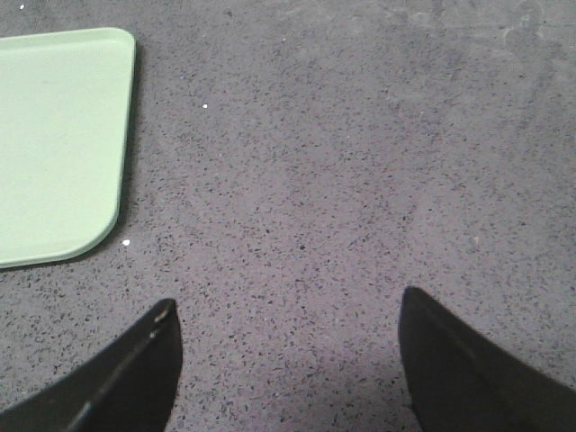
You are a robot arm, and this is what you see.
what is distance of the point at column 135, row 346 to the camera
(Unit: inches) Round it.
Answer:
about 3 inches
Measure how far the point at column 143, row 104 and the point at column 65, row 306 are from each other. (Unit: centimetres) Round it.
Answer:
about 19 centimetres
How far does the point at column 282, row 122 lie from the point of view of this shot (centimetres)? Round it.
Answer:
about 37 centimetres
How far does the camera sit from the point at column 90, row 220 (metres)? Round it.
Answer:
about 0.31 metres
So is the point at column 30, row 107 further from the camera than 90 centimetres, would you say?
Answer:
no
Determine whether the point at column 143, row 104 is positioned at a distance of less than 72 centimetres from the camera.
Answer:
yes
